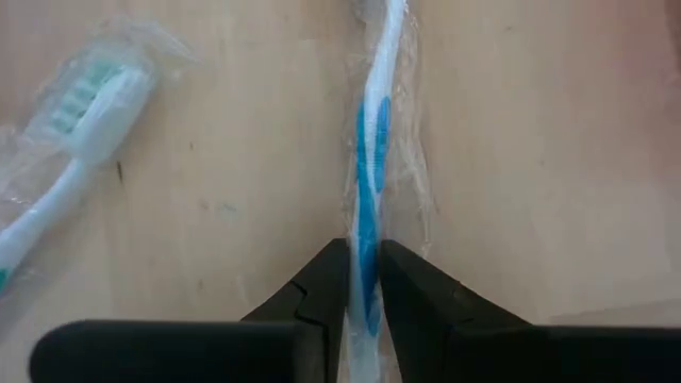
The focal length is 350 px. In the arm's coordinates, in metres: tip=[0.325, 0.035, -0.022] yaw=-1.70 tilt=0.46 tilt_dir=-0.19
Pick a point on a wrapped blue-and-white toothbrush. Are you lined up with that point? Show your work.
Wrapped blue-and-white toothbrush: at (371, 169)
Spot straight below the gripper: (372, 253)
Offset right in the image: about -0.003 m
Offset up in the image: about 0.023 m
Image right, in the arm's axes = (cos(yaw), sin(yaw)) = (cos(-1.70), sin(-1.70)) = (-0.129, -0.992)
Image up, in the arm's axes = (-sin(yaw), cos(yaw)) = (0.992, -0.129)
Move = offset right * image right + offset up * image up = -0.003 * (-0.129, -0.992) + 0.023 * (0.992, -0.129) = (0.023, 0.000) m
New position = tip + move = (0.325, 0.035) + (0.023, 0.000) = (0.348, 0.035) m
Distance to move = sqrt(0.023^2 + 0.000^2) = 0.023 m
Lined up (within 0.02 m)? 0.023 >= 0.02, so no
